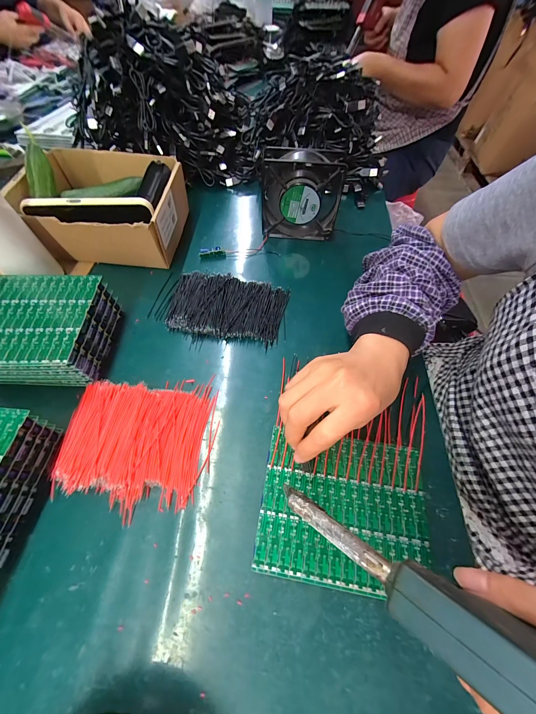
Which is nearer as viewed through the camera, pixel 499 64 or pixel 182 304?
pixel 182 304

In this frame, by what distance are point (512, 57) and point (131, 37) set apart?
81.14 inches

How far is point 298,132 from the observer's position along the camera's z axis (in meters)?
0.476

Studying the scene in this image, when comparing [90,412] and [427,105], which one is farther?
[427,105]

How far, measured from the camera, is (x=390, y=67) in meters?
0.700

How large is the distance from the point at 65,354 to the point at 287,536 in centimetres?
28.1

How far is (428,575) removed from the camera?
0.478 ft

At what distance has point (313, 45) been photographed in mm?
899

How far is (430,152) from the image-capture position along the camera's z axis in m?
0.869

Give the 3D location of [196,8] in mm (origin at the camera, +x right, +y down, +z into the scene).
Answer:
(-271, -1327, 1016)

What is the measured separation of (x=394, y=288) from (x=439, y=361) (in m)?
0.181

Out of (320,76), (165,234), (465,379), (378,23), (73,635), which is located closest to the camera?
(73,635)

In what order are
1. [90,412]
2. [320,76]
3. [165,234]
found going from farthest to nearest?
[320,76] > [165,234] > [90,412]

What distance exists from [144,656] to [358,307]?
36.9 centimetres

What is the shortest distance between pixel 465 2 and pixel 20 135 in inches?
43.67

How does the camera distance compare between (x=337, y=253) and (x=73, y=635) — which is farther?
(x=337, y=253)

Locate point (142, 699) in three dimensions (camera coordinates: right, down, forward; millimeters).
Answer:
(-94, 256, 200)

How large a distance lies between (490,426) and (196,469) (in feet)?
0.967

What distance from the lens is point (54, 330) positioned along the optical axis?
289 millimetres

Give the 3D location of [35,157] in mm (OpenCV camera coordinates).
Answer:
(-331, -284, 380)

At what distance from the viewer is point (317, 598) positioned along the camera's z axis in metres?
0.227

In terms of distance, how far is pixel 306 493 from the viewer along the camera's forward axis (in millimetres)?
256

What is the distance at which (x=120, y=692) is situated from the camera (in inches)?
7.88
